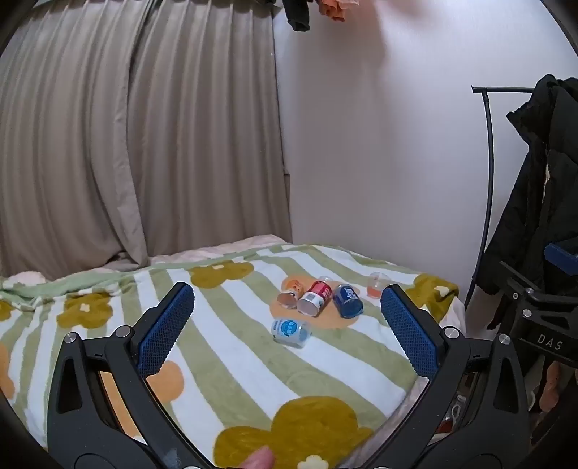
Does the point at (x=249, y=291) sit beyond the 40 centimetres mark from the camera?

Yep

Can you see whether the point at (x=284, y=223) or the point at (x=238, y=110) is farther from the camera?

The point at (x=284, y=223)

Which lies at a shorter distance from the camera: the point at (x=169, y=362) or the point at (x=250, y=288)?

The point at (x=169, y=362)

please estimate depth for the point at (x=132, y=66)
(Unit: centimetres)

75.9 centimetres

What is the distance between the camera and the point at (x=362, y=254)? (Unit: centimetres)

105.8 centimetres

So how far is the point at (x=362, y=254) from the point at (x=249, y=291)? (Unit: centimetres)

62.9 centimetres

